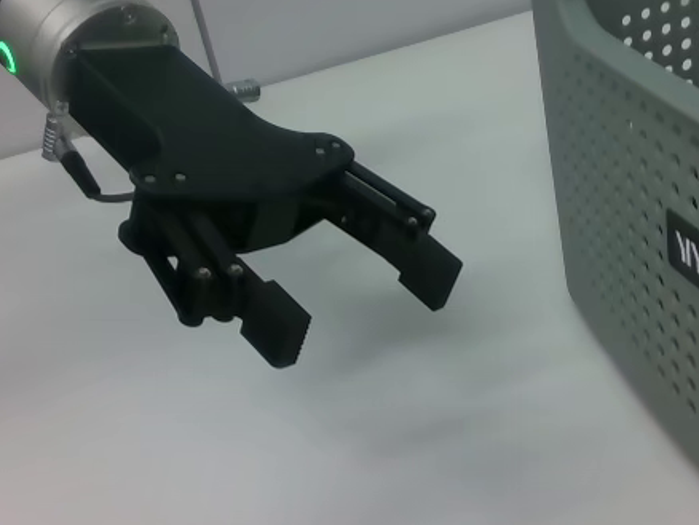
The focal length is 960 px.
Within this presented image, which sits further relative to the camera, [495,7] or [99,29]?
[495,7]

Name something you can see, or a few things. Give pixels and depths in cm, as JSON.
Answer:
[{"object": "bin", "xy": [696, 163], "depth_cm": 28.5}]

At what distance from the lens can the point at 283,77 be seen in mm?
800

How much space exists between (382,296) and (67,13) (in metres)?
0.223

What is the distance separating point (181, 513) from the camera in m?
0.407

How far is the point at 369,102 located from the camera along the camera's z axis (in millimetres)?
717

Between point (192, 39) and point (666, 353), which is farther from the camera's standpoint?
point (192, 39)

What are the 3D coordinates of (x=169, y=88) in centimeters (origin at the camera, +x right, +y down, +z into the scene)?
(-6.5, -6.3, 35.0)

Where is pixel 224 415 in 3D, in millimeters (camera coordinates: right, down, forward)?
(-58, 71, 453)

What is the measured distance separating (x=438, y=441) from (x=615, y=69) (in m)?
0.176

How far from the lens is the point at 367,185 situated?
35.4cm

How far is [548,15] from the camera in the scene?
36.8 centimetres

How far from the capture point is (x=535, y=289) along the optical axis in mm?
482

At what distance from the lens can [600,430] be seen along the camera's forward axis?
395mm

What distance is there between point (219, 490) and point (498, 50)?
0.463 meters

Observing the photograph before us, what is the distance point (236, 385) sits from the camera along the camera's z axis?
1.542 feet

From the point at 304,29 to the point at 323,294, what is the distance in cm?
33.5
